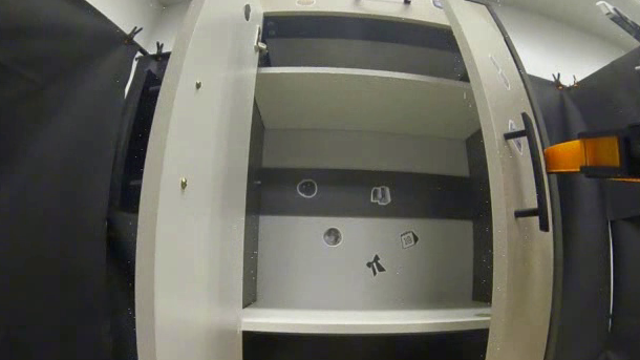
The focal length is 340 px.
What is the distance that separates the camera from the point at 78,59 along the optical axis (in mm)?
732

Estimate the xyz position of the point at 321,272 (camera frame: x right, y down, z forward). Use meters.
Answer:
(0.004, 0.210, 0.650)

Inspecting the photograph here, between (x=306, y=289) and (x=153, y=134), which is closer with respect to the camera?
(x=153, y=134)

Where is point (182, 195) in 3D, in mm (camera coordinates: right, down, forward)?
(-94, 9, 218)

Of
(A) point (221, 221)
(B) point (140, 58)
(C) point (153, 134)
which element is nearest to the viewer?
(C) point (153, 134)

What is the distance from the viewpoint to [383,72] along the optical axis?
537mm

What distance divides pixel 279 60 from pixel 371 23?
8.80 inches

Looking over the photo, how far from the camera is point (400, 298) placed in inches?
25.34

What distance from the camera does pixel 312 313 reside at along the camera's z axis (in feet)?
1.597

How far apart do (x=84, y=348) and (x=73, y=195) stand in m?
0.449

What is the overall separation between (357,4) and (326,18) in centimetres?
6.7

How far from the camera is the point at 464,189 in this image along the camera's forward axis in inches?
27.95

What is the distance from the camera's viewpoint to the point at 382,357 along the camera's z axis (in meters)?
0.576

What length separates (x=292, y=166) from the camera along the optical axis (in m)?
0.704

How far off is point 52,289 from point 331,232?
0.660m

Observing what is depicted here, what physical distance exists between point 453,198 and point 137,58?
117.2 centimetres

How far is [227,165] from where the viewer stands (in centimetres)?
34.5

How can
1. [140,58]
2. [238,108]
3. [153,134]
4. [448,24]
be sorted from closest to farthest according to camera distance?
[153,134], [238,108], [448,24], [140,58]

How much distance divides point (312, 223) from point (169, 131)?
19.72 inches

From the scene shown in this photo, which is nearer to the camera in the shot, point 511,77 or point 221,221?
point 221,221

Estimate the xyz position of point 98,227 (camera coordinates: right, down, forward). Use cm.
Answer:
(-59.9, 11.4, 76.0)

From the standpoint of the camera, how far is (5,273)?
1.434ft

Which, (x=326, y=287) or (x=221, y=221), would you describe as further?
(x=326, y=287)
